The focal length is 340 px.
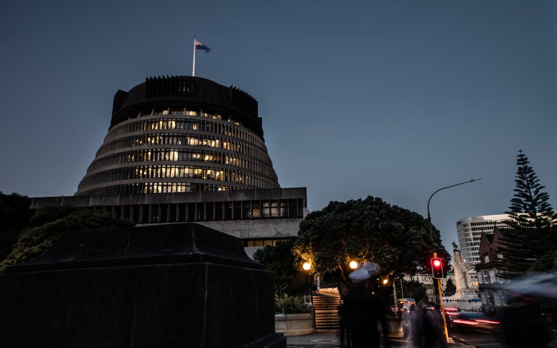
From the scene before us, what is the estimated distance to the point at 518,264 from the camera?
51688 mm

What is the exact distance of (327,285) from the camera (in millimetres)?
61094

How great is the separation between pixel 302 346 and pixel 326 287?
45.6m

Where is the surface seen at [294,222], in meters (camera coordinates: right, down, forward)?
(2.53, 7.77, 54.84)

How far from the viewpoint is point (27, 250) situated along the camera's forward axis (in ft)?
88.9

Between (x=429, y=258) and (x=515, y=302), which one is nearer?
(x=515, y=302)

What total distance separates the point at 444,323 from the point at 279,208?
42.2 meters

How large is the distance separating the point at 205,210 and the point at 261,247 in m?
11.4

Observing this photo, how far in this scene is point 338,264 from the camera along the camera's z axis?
90.0 ft

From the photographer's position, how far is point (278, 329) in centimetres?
2072

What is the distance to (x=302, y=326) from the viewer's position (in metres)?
21.0

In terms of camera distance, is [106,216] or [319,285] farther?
[319,285]

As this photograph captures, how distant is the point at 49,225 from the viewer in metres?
28.8

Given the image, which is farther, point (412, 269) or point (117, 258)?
point (412, 269)

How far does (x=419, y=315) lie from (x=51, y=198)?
61.6 meters

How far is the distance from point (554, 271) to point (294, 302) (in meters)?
35.6

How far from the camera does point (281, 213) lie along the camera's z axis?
55625 mm

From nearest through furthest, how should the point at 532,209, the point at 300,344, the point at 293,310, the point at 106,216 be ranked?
the point at 300,344, the point at 293,310, the point at 106,216, the point at 532,209

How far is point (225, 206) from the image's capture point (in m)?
55.4

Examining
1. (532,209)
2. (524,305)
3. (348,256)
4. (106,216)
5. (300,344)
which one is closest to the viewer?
(524,305)

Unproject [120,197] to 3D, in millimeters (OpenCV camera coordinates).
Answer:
(-26680, 3977, 57094)

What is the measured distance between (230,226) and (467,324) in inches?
1348

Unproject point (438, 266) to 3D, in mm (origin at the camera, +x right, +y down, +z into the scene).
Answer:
(6752, 3873, 14258)
